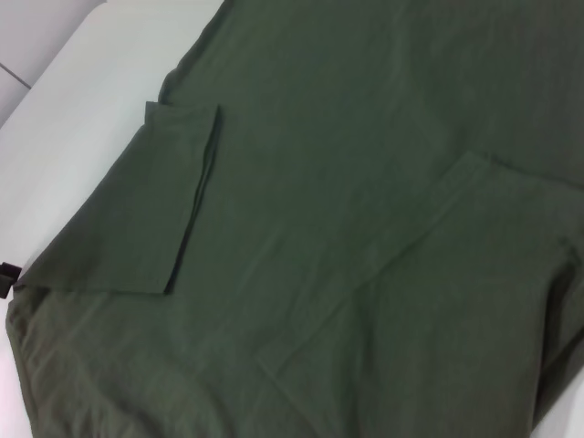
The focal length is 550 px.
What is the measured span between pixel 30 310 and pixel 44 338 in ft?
0.140

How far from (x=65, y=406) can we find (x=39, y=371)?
0.174 ft

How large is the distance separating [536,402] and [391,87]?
9.42 inches

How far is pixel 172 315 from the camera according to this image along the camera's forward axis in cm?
40.6

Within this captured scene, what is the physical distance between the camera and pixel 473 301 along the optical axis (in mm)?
291

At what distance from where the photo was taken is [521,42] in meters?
0.365

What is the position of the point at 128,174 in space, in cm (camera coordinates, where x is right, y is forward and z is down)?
(-15.9, 52.2, -4.4)

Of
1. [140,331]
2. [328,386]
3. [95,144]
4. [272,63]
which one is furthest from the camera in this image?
[95,144]

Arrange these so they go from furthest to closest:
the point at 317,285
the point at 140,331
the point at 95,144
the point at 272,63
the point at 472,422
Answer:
1. the point at 95,144
2. the point at 272,63
3. the point at 140,331
4. the point at 317,285
5. the point at 472,422

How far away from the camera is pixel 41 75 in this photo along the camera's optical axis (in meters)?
0.801

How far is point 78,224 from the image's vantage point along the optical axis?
524 millimetres

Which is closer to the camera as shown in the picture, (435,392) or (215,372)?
(435,392)

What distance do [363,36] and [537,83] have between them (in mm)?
159

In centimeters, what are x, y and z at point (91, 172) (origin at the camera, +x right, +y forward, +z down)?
(-21.4, 57.9, -5.0)

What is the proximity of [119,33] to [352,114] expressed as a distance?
17.12 inches

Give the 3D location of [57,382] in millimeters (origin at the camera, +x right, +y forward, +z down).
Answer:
(-187, 434, 126)

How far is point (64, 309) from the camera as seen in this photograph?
47.6 cm

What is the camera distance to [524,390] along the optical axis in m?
0.256

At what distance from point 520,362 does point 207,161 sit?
305 millimetres

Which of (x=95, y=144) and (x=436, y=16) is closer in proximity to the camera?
(x=436, y=16)

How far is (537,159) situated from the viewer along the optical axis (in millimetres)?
315

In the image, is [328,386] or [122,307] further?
[122,307]

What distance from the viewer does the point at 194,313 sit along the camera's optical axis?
39.5 centimetres
